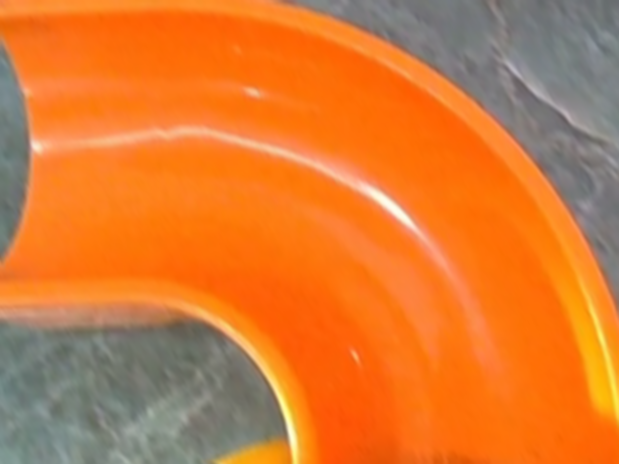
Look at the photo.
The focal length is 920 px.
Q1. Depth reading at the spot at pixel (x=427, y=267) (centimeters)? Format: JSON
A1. {"estimate_cm": 9.4}

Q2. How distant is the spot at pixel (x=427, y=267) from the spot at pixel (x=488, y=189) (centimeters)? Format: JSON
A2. {"estimate_cm": 1.0}

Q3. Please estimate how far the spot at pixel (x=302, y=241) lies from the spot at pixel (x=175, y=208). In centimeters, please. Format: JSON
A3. {"estimate_cm": 1.4}

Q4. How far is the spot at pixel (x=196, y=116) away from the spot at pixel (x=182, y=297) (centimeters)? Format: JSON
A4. {"estimate_cm": 2.0}

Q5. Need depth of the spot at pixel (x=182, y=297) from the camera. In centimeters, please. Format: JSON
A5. {"estimate_cm": 9.6}

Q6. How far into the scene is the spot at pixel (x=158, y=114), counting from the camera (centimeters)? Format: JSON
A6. {"estimate_cm": 10.3}

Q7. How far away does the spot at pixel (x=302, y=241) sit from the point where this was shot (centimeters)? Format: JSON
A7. {"estimate_cm": 9.8}

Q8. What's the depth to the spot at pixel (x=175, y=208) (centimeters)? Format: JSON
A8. {"estimate_cm": 10.2}

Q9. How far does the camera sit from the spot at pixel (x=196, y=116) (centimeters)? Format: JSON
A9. {"estimate_cm": 10.2}

